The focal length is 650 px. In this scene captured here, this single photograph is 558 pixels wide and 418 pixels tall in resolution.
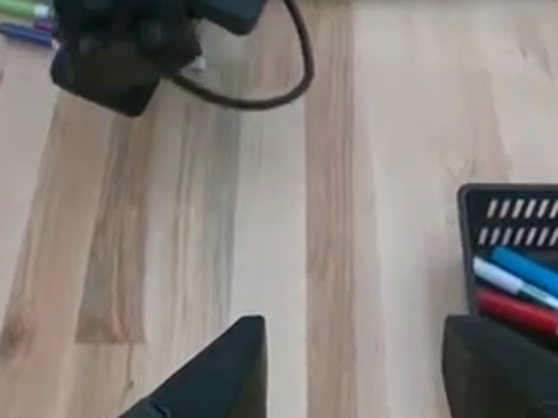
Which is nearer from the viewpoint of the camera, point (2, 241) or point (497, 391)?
point (497, 391)

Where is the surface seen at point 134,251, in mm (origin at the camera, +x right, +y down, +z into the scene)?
(-87, 26, 394)

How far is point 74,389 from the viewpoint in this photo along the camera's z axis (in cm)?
35.2

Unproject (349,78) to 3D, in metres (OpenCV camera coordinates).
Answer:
(0.050, -0.092, 0.458)

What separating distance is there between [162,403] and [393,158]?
0.363m

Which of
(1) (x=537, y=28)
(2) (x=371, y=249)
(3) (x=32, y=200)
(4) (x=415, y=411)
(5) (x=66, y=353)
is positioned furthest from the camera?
(1) (x=537, y=28)

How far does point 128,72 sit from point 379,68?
0.708 ft

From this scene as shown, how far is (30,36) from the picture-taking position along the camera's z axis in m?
0.486

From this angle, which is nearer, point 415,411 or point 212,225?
point 415,411

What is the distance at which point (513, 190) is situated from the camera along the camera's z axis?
1.129ft

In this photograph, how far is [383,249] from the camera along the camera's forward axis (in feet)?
1.272

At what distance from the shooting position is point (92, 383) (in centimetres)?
35.3

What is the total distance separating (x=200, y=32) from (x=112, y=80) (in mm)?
198

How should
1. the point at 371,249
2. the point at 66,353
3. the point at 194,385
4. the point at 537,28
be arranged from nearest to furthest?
the point at 194,385, the point at 66,353, the point at 371,249, the point at 537,28

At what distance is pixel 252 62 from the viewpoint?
0.470 metres

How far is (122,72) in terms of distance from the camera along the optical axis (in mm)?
301

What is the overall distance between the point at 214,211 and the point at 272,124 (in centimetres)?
7.7

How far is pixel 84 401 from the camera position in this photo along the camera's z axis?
348mm

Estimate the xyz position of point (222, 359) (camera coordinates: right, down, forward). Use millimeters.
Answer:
(-8, 20, 87)

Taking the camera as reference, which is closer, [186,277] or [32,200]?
[186,277]

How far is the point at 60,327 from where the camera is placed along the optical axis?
37.0 cm

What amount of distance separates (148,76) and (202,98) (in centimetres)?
13.0

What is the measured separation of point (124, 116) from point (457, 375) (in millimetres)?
386
